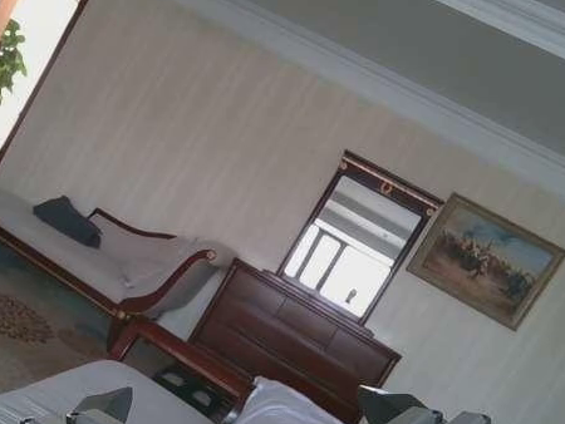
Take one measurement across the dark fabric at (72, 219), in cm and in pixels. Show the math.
True span ≈ 44.2 cm
Edge pixels: (44, 202), (99, 236)
Span in pixels = √((99 - 44)² + (236 - 202)²) = 65 px
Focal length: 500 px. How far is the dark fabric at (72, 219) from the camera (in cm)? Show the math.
Distance from the camera = focal length × true span / span in pixels = 500 × 44.2 / 65 = 340.0 cm
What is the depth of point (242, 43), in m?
3.52
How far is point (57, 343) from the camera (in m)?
2.59
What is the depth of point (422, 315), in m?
3.29
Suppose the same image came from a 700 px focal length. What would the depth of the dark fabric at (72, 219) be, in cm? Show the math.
Distance from the camera = focal length × true span / span in pixels = 700 × 44.2 / 65 = 476.0 cm
